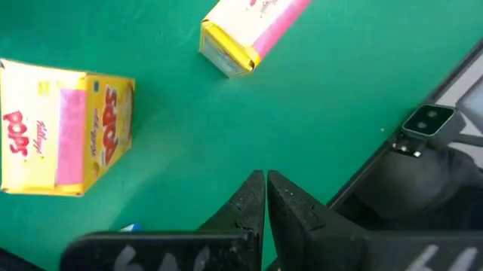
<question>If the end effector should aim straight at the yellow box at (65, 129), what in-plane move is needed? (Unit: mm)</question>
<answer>106 mm to the left and 15 mm up</answer>
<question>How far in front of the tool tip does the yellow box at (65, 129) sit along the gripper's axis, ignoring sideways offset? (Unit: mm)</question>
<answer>around 27 mm</answer>
